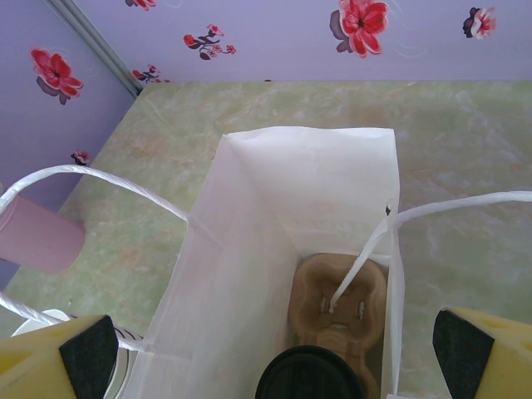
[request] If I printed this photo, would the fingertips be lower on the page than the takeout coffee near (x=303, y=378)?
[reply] No.
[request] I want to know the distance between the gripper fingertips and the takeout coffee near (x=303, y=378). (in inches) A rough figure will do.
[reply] ~8 inches.
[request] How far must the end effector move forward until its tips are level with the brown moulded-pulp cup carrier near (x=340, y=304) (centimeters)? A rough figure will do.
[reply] ~23 centimeters.
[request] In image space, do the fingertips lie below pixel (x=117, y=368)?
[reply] No.
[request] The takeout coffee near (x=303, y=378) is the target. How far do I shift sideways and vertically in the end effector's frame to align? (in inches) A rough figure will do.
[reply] Right by 1 inch and down by 6 inches.
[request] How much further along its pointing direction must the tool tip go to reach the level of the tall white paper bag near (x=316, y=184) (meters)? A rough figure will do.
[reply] ~0.17 meters.
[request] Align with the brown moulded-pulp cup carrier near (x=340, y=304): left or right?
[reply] Right.
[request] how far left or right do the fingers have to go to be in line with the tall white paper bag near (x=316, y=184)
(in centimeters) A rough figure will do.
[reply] Right by 4 centimeters.
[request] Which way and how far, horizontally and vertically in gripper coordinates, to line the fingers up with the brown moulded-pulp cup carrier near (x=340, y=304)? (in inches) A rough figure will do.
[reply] Right by 3 inches and down by 8 inches.
